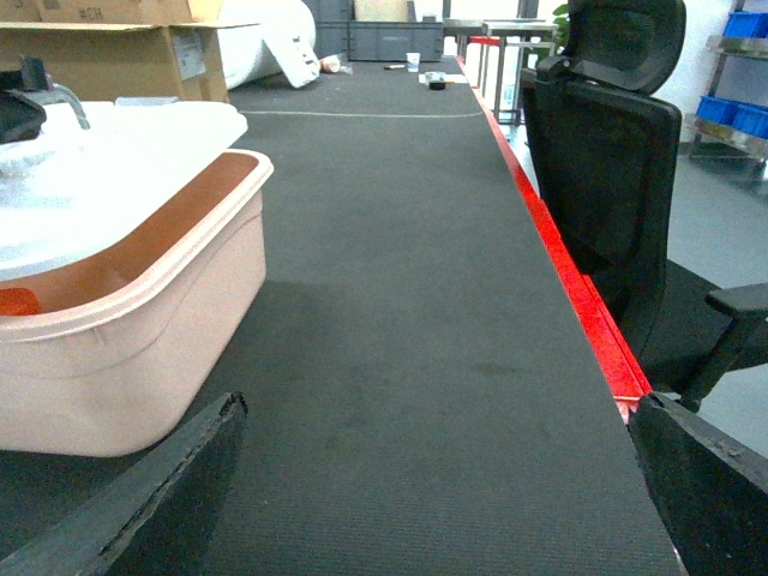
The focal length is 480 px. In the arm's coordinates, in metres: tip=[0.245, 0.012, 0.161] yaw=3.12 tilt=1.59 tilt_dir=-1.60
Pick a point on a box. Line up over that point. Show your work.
Box: at (132, 348)
Spot straight below the gripper: below the image
Error right in the image ~ -0.171 m
Error up in the image ~ 0.162 m
Image right, in the arm's axes = (cos(yaw), sin(yaw)) = (cos(3.12), sin(3.12)) = (-1.000, 0.022)
Image up, in the arm's axes = (-sin(yaw), cos(yaw)) = (-0.022, -1.000)
Move = error right * image right + error up * image up = -0.171 * (-1.000, 0.022) + 0.162 * (-0.022, -1.000) = (0.167, -0.166) m
Target = tip + move = (0.245, 0.012) + (0.167, -0.166) = (0.412, -0.154) m
Length of the move = sqrt(0.167**2 + (-0.166)**2) = 0.235 m
Lined up before the move (within 0.02 m)? 0.235 >= 0.02, so no
